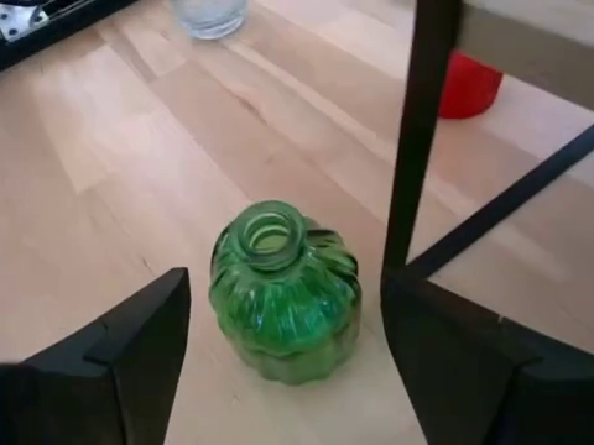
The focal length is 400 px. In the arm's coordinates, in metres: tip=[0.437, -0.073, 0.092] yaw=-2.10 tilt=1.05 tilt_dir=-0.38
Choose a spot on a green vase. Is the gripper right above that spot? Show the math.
Green vase: pixel (285, 289)
Where the gripper would land: (305, 367)
Offset right in the picture ~ -0.002 m
Offset up in the picture ~ 0.020 m
Picture right, in the arm's axes = (cos(yaw), sin(yaw)) = (cos(-2.10), sin(-2.10)) = (-0.505, -0.863)
Picture up, in the arm's axes = (-sin(yaw), cos(yaw)) = (0.863, -0.505)
Move = offset right * picture right + offset up * picture up = -0.002 * (-0.505, -0.863) + 0.020 * (0.863, -0.505) = (0.018, -0.008) m
New position = tip + move = (0.437, -0.073) + (0.018, -0.008) = (0.455, -0.081) m
Length of the move = sqrt(0.018**2 + (-0.008)**2) = 0.01970 m
Lined up (within 0.02 m)? 0.01970 < 0.02, so yes
